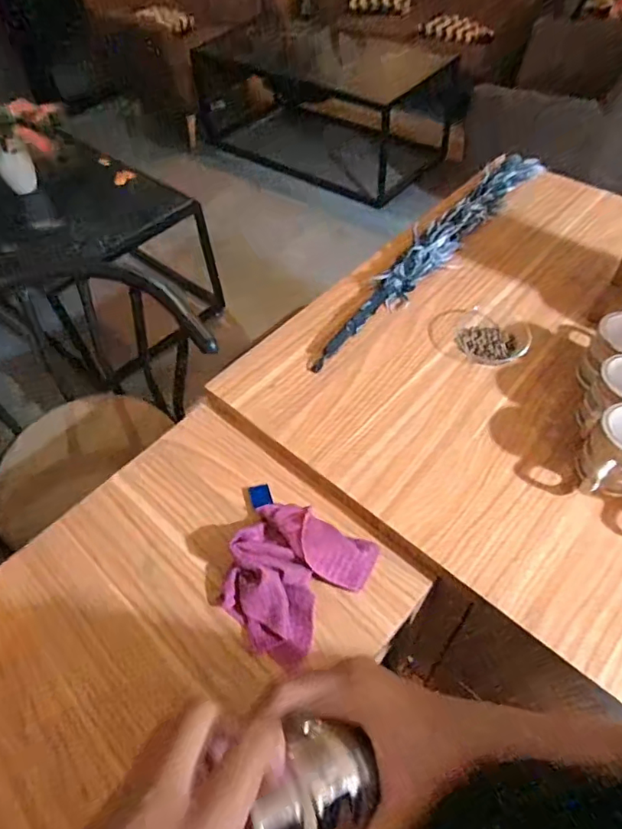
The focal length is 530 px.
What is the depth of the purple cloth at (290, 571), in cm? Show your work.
Edges: (351, 536), (255, 652)
True size ≈ 17.0 cm
Apparent size = √((351 - 255)² + (652 - 536)²) = 151 px
Depth = focal length · true size / apparent size = 530 · 17.0 / 151 = 59.7 cm
